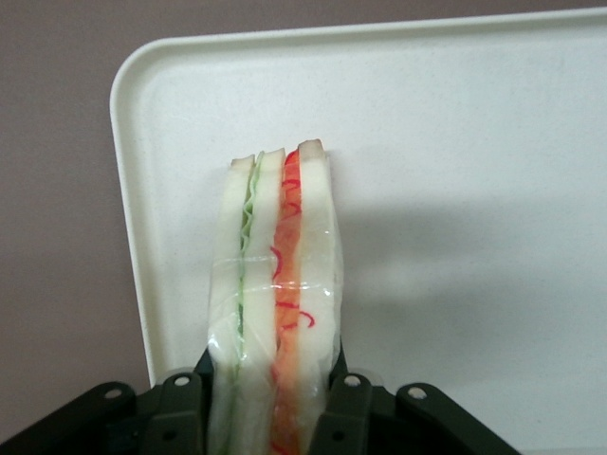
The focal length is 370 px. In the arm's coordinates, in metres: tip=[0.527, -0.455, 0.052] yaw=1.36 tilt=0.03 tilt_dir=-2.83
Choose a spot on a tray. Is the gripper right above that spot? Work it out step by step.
Tray: pixel (455, 190)
Spot straight below the gripper: (278, 350)
Gap right in the picture: about 0.093 m
Gap up in the picture: about 0.068 m
Picture right, in the arm's axes = (cos(yaw), sin(yaw)) = (cos(1.36), sin(1.36)) = (0.209, 0.978)
Picture up, in the arm's axes = (-sin(yaw), cos(yaw)) = (-0.978, 0.209)
Move = gap right * picture right + gap up * picture up = 0.093 * (0.209, 0.978) + 0.068 * (-0.978, 0.209) = (-0.047, 0.105) m
Goal = tip + move = (0.527, -0.455) + (-0.047, 0.105) = (0.480, -0.350) m
Length of the move = sqrt((-0.047)^2 + 0.105^2) = 0.115 m
Lined up (within 0.02 m)? 0.115 >= 0.02, so no
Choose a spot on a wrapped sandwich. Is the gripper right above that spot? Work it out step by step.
Wrapped sandwich: pixel (274, 303)
Spot straight below the gripper: (278, 350)
Gap right in the picture: about 0.001 m
Gap up in the picture: about 0.032 m
Picture right, in the arm's axes = (cos(yaw), sin(yaw)) = (cos(1.36), sin(1.36)) = (0.209, 0.978)
Picture up, in the arm's axes = (-sin(yaw), cos(yaw)) = (-0.978, 0.209)
Move = gap right * picture right + gap up * picture up = 0.001 * (0.209, 0.978) + 0.032 * (-0.978, 0.209) = (-0.031, 0.008) m
Goal = tip + move = (0.527, -0.455) + (-0.031, 0.008) = (0.496, -0.447) m
Length of the move = sqrt((-0.031)^2 + 0.008^2) = 0.032 m
Lined up (within 0.02 m)? 0.032 >= 0.02, so no
